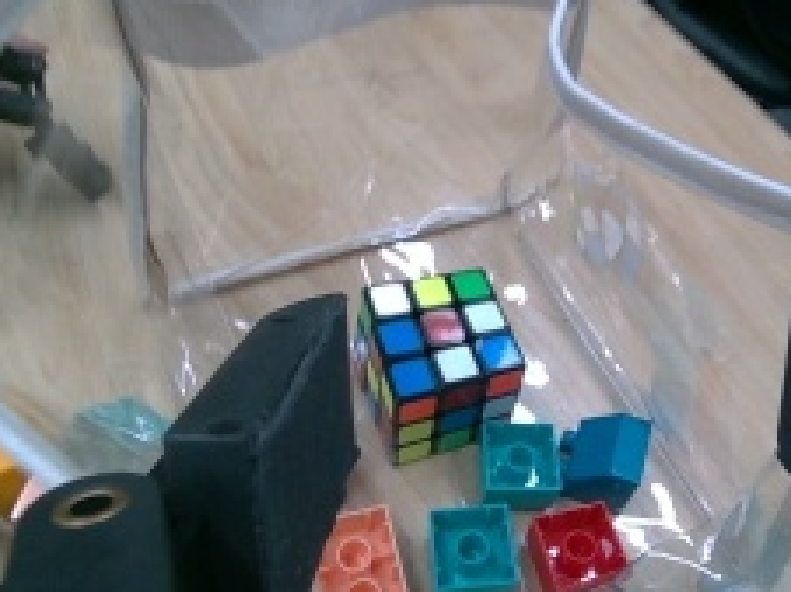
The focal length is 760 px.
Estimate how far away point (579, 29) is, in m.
0.327
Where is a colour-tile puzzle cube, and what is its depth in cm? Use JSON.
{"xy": [442, 362], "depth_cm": 29.9}
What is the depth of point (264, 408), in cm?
7.2
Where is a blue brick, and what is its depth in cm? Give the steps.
Pixel: (610, 453)
Edge pixels: (591, 498), (617, 415)
Size in the image = √((617 − 591)² + (498 − 415)²) = 87 px
Physical size ≈ 3.7 cm
Depth = focal length × physical size / size in the image = 760 × 3.7 / 87 = 32.3 cm
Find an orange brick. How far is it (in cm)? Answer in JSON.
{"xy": [362, 572], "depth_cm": 27.9}
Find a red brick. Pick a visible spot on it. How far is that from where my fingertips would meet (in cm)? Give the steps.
Where the fingertips would meet: at (563, 336), depth ≈ 11.2 cm
Red brick: at (579, 548), depth ≈ 30.0 cm
Ahead = object depth − fingertip depth = 30.0 − 11.2 = 18.8 cm
Right of the fingertips ≈ 2.1 cm
Down from the fingertips ≈ 9.5 cm
Total distance = √(ahead² + right² + down²) = √(18.8² + 2.1² + 9.5²) = 21.2 cm
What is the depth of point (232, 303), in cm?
37.0
